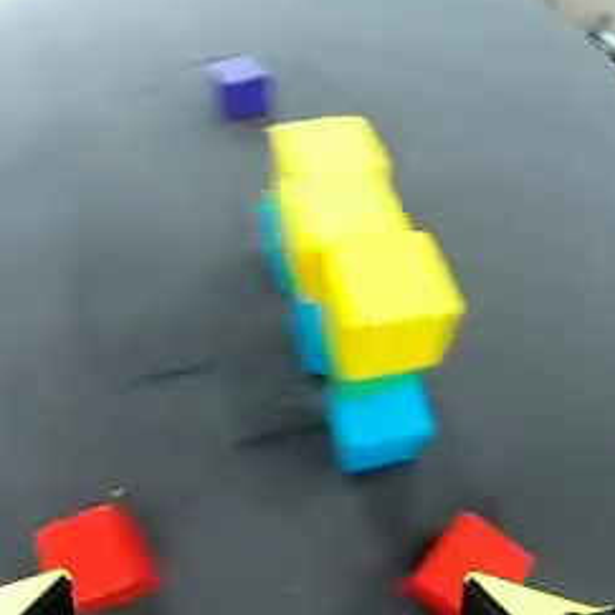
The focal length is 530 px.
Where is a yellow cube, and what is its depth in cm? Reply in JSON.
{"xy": [396, 310], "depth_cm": 13.6}
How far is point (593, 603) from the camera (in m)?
0.177
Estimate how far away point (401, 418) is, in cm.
18.5
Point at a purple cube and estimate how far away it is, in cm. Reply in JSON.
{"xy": [244, 82], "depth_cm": 28.9}
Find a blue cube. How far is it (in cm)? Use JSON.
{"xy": [383, 426], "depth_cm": 18.4}
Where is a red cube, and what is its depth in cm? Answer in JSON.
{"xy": [474, 545], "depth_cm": 16.5}
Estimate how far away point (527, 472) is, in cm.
20.5
